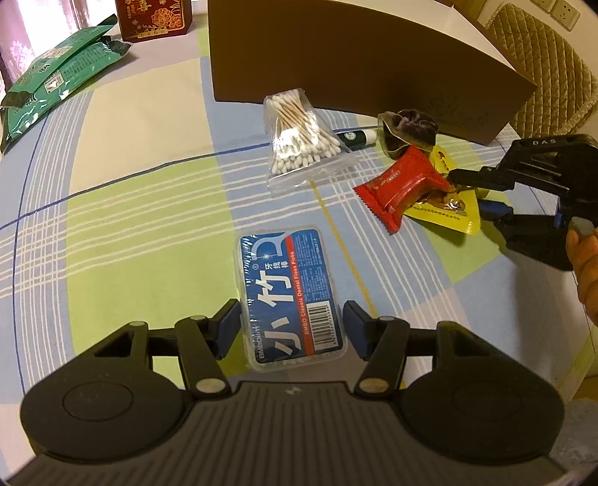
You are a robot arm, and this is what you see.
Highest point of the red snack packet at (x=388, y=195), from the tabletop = 3.8 cm.
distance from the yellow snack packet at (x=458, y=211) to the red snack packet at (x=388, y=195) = 6.2 cm.
